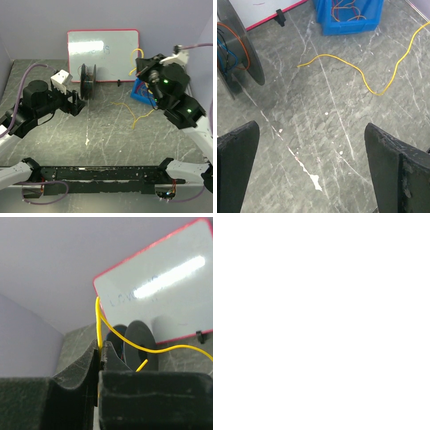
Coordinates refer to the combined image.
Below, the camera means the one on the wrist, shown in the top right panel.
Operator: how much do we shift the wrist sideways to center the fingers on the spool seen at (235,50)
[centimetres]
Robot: left by 14.7
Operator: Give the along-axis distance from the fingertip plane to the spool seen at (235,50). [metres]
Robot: 0.217
